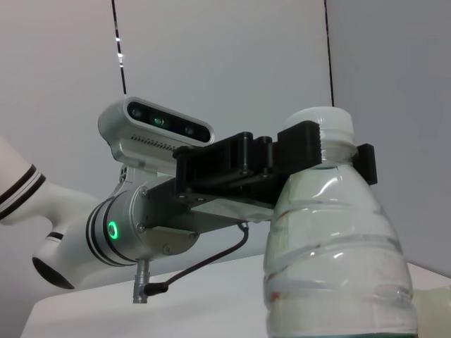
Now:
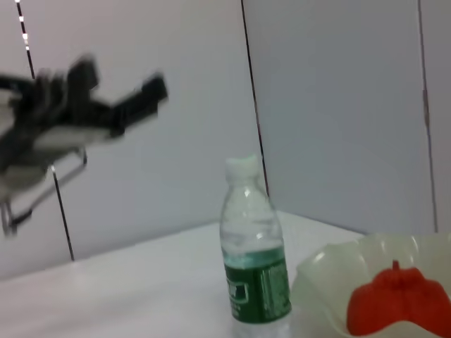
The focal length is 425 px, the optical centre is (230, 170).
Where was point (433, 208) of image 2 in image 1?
out of view
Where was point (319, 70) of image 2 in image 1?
[411, 101]
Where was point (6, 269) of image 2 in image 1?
[90, 279]
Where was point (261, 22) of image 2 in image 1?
[348, 50]
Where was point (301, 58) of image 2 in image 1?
[390, 88]
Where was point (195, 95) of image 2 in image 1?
[276, 121]
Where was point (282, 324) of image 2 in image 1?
out of view
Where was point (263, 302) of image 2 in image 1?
out of view
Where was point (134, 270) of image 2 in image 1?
[209, 293]
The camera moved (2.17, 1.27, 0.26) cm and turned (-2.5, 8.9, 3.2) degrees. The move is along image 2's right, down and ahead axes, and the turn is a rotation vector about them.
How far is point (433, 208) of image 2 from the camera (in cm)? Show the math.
In image 1: out of view, so can't triangulate
Depth by eye: about 54.8 cm
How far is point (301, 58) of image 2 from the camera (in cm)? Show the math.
In image 1: (390, 88)
Lens distortion: small
Corrected for the turn = (390, 88) rotated by (2.5, -8.9, -3.2) degrees = (314, 66)
Disparity in x = 314 - 301 = 13 px
Pixels from centre = 314 - 230 = 84 px
Depth = (focal length * move right - pixels from centre * move ahead) / disparity = (425 * 2.17 - 84 * 0.26) / 13 = (922.25 - 21.84) / 13 = 900.41 / 13 = 69.3 cm
